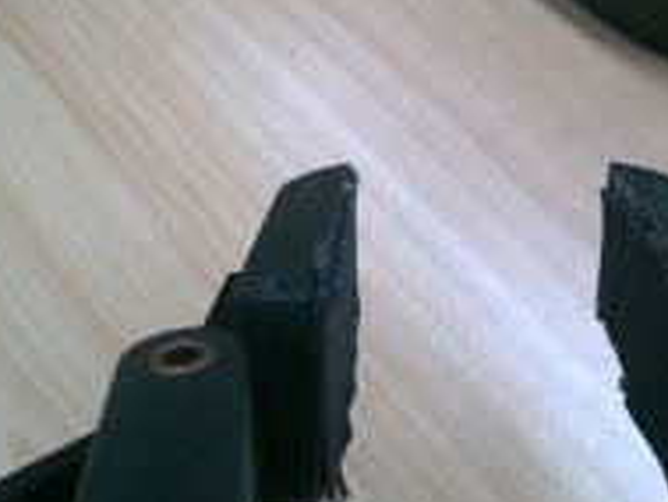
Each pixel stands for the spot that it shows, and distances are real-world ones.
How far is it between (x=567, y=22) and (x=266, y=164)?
0.092m

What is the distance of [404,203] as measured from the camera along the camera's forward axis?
19.6cm

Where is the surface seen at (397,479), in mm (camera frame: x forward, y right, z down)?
(173, 14, 50)

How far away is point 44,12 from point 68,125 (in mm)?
43

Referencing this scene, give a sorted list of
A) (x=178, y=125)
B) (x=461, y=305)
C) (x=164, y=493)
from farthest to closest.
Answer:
(x=178, y=125), (x=461, y=305), (x=164, y=493)

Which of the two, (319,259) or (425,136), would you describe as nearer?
(319,259)

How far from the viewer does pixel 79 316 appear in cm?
20.2

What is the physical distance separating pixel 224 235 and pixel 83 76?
7.0 cm

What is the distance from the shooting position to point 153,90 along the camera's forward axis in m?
0.222

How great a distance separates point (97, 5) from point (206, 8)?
0.115ft

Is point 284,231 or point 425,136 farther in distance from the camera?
point 425,136

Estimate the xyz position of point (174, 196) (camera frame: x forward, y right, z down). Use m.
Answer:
(0.209, -0.042, -0.015)

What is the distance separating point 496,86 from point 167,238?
9.6cm

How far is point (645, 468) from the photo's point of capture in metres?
0.164

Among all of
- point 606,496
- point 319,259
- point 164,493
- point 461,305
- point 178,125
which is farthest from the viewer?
point 178,125

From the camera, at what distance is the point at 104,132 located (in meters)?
0.220

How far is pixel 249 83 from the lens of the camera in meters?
0.217

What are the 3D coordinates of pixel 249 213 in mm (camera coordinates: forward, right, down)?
(203, -21, -10)

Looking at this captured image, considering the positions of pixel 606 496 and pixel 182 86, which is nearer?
pixel 606 496

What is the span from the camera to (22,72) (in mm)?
233

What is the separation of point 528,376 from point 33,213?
5.36 inches

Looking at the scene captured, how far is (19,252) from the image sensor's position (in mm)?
211

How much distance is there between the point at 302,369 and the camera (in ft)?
0.251
